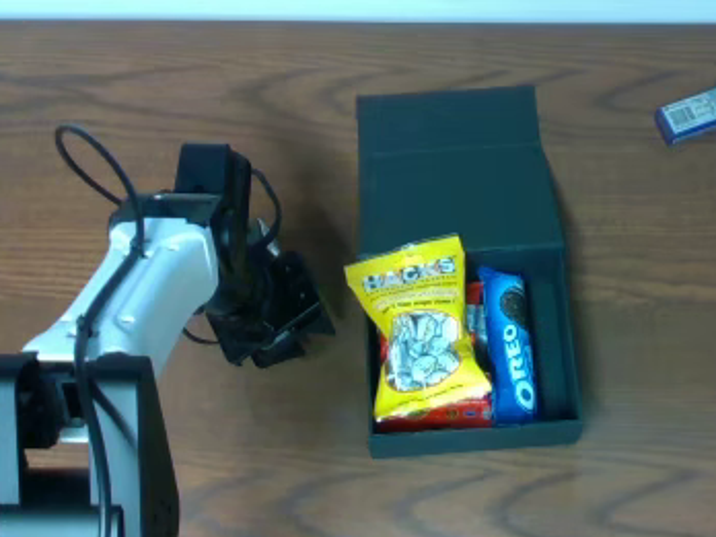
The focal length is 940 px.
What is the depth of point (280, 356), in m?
0.860
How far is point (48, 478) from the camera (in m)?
0.498
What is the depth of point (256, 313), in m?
0.786
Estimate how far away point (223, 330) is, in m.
0.838
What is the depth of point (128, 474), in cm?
47.8
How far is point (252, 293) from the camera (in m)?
0.771
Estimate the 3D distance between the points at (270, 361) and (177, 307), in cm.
24.8
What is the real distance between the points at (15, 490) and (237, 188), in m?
0.353
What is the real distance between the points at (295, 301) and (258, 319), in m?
0.041
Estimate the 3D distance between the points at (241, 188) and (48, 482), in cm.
34.1
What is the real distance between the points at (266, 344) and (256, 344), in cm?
0.9
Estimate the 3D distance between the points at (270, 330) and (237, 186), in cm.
12.7
